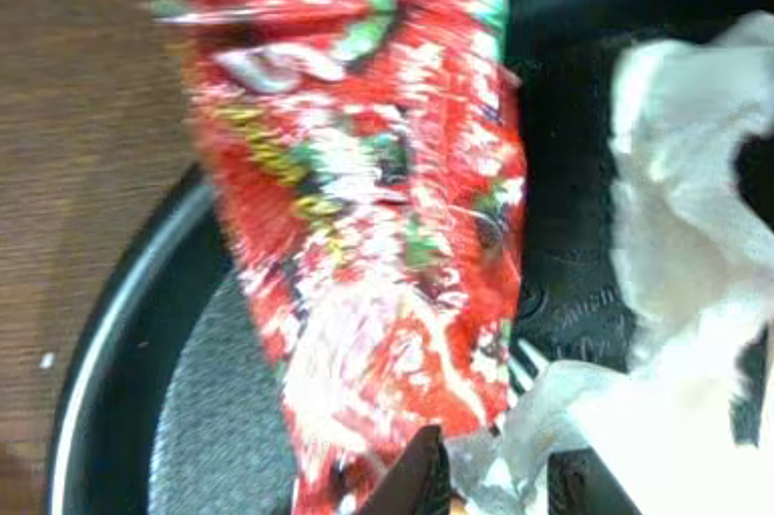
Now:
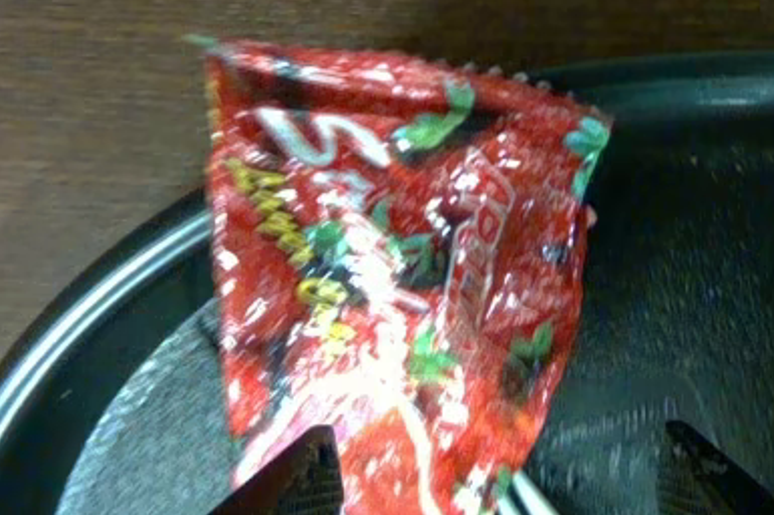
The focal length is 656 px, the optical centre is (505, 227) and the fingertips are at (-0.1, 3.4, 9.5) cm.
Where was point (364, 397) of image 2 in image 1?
[376, 298]
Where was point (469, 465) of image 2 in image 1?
[476, 330]
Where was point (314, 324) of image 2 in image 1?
[317, 237]
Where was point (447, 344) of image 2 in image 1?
[429, 227]
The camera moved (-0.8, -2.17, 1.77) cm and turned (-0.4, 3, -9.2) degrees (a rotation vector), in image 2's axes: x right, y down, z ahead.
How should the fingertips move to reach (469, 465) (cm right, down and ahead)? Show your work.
Same point in image 1: (476, 330)
Lens distortion: small
Corrected for the turn = (476, 330) rotated by (0.4, -3, 9.2) degrees = (426, 317)
Parallax in y = 317 − 465 = -148 px
Pixels from centre = 317 − 227 = 90 px
Depth = (focal length × move down − pixels from centre × move ahead) / parallax = (656 × (-2.17) − 90 × 1.77) / (-148) = (-1423.52 − 159.3) / (-148) = -1582.82 / (-148) = 10.7 cm
Right of the camera = (x − centre x) × depth / focal length = (469 − 505) × 10.7 / 656 = -0.6 cm
Down from the camera = (y − centre y) × depth / focal length = (465 − 227) × 10.7 / 656 = 3.9 cm
From the fingertips = (right, down, depth) − fingertips = (-0.6, 3.9, 10.7) − (-0.1, 3.4, 9.5) = (-0.5, 0.5, 1.2) cm
Between the fingers? maybe
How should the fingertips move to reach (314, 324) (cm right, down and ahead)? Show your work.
Same point in image 1: (317, 237)
Lens distortion: small
Corrected for the turn = (317, 237) rotated by (0.4, -3, 9.2) degrees = (281, 199)
Parallax in y = 199 − 324 = -125 px
Pixels from centre = 199 − 227 = -28 px
Depth = (focal length × move down − pixels from centre × move ahead) / parallax = (656 × (-2.17) − (-28) × 1.77) / (-125) = (-1423.52 − (-49.56)) / (-125) = -1373.96 / (-125) = 11.0 cm
Right of the camera = (x − centre x) × depth / focal length = (314 − 505) × 11.0 / 656 = -3.2 cm
Down from the camera = (y − centre y) × depth / focal length = (324 − 227) × 11.0 / 656 = 1.6 cm
From the fingertips = (right, down, depth) − fingertips = (-3.2, 1.6, 11.0) − (-0.1, 3.4, 9.5) = (-3.1, -1.8, 1.5) cm
Between the fingers? no
